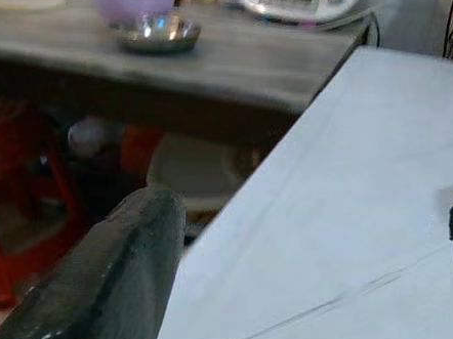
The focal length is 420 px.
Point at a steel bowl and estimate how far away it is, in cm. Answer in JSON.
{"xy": [166, 34], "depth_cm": 63.1}
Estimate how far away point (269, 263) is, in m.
0.233
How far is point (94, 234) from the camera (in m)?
0.072
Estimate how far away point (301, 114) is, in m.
0.486
